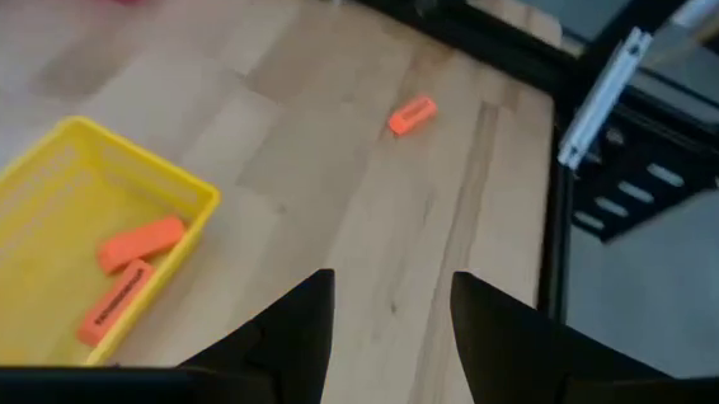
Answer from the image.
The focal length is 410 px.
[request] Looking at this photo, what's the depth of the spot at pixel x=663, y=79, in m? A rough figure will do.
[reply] I'd say 2.39m.
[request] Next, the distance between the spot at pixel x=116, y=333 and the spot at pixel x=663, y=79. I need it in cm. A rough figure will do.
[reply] Estimated: 298cm.
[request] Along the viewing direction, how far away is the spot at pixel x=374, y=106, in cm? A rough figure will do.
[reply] I'd estimate 44cm.
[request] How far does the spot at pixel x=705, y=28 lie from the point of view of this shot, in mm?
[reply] The depth is 2660mm.
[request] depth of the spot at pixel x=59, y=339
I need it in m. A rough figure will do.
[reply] I'd say 0.25m.
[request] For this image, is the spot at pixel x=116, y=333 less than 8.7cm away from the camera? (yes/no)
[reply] no
